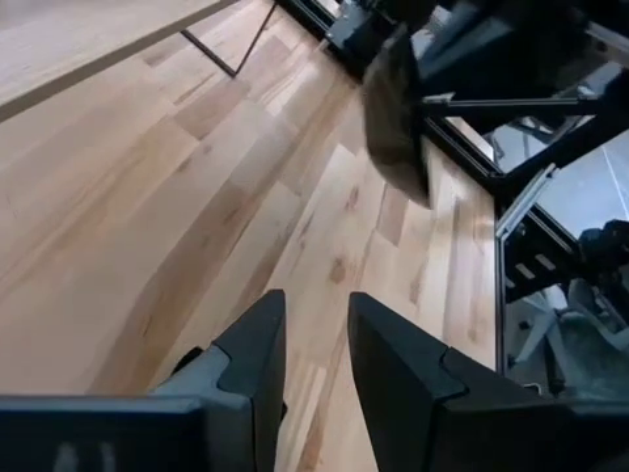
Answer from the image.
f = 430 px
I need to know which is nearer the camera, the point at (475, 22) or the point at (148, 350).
The point at (475, 22)

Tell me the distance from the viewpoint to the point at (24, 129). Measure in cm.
Roughly 33.2cm

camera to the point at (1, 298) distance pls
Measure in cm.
Roughly 26.5cm

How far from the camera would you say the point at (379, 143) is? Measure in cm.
Roughly 18.7cm

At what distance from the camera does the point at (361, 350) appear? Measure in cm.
Roughly 9.3cm

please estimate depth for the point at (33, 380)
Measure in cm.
Roughly 25.3cm

